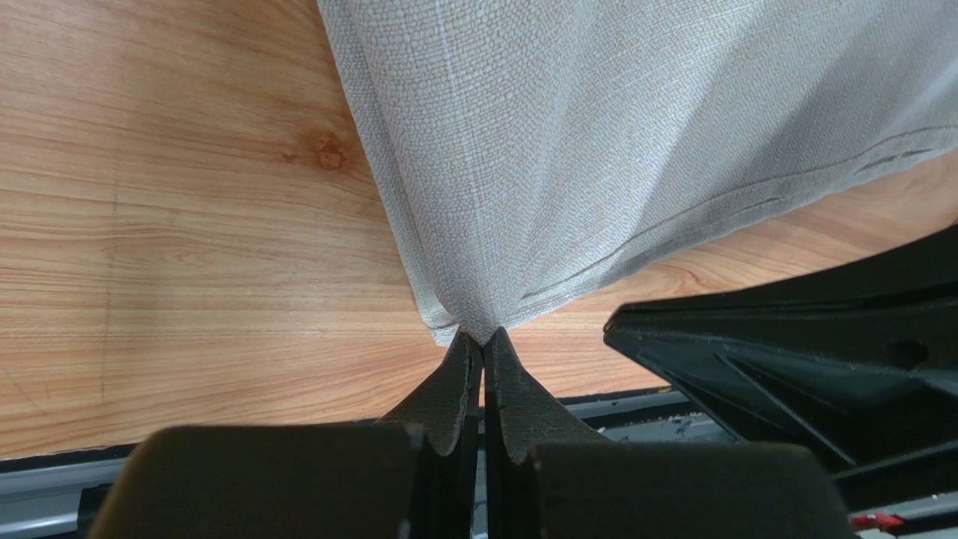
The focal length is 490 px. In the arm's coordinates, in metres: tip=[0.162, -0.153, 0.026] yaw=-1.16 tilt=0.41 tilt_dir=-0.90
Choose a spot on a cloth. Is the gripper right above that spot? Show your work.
Cloth: at (590, 132)
Spot straight below the gripper: (458, 289)
Error right in the picture ≈ 0.039 m
Error up in the picture ≈ 0.052 m
Picture right, in the arm's axes = (cos(yaw), sin(yaw)) = (cos(-1.16), sin(-1.16)) = (0.399, -0.917)
Picture up, in the arm's axes = (-sin(yaw), cos(yaw)) = (0.917, 0.399)
Move = error right × picture right + error up × picture up = 0.039 × (0.399, -0.917) + 0.052 × (0.917, 0.399) = (0.063, -0.015) m
New position = tip + move = (0.162, -0.153) + (0.063, -0.015) = (0.225, -0.168) m
Length of the move = √(0.063² + (-0.015)²) = 0.065 m
Lined up (within 0.02 m)? 0.065 ≥ 0.02, so no
